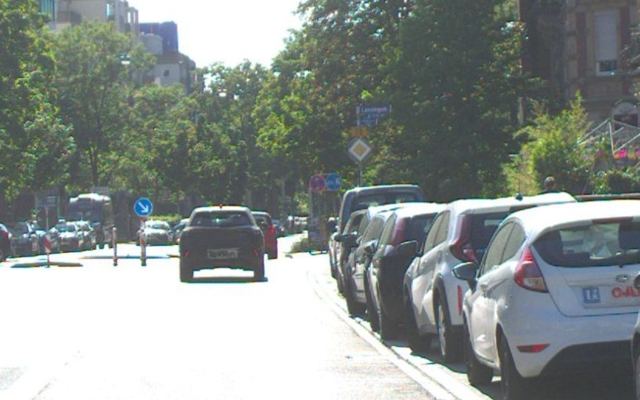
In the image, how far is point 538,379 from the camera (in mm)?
19701

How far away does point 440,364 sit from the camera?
80.8 feet

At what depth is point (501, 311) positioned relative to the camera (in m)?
21.5

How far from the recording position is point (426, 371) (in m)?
23.9

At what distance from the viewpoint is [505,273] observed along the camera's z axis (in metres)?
21.2

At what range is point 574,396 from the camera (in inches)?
786

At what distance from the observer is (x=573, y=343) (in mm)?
19089
